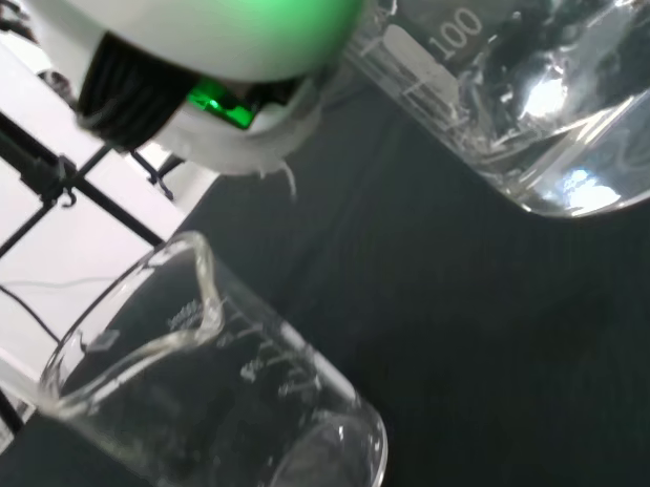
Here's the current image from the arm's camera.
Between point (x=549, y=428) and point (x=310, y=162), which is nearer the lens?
point (x=549, y=428)

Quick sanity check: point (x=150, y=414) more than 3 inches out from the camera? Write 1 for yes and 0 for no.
1

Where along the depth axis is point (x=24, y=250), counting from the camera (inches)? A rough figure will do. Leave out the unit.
68

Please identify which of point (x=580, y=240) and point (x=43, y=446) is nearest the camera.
point (x=580, y=240)

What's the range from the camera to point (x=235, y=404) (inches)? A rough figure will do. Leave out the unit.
7

